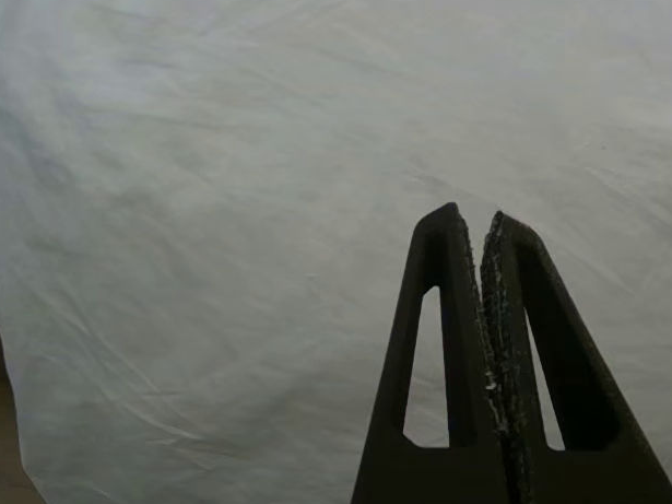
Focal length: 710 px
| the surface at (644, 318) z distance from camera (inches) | 11.5 |
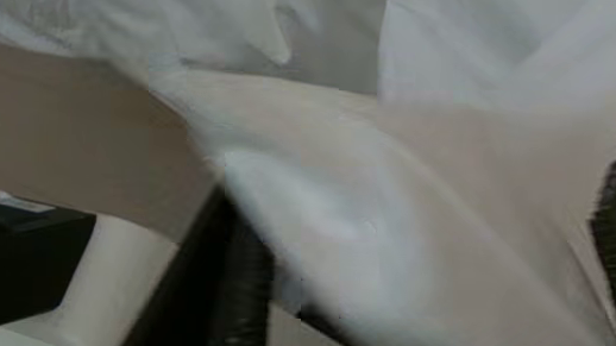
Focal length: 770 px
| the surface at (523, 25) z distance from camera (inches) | 15.1 |
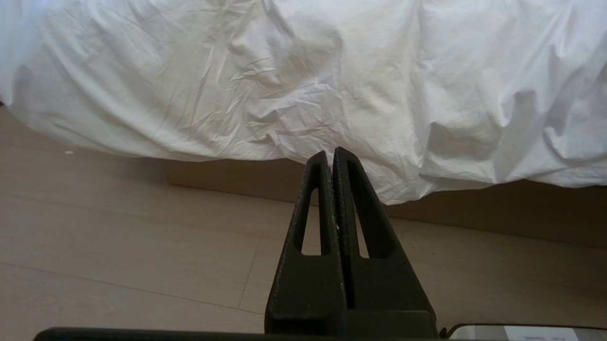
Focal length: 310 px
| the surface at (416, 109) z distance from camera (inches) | 17.8 |
